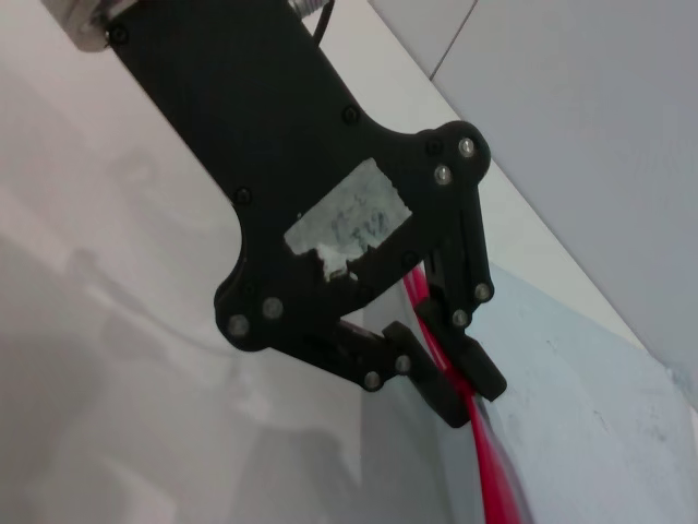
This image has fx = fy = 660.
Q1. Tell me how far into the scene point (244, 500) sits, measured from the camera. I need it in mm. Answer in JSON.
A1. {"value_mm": 261}

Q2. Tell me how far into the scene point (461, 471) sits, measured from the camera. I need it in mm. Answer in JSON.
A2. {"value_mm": 314}

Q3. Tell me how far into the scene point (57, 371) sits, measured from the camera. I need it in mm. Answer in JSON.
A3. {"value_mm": 265}

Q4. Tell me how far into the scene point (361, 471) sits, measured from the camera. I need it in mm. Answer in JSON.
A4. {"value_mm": 291}

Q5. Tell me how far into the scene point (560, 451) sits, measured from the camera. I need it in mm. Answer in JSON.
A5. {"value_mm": 347}

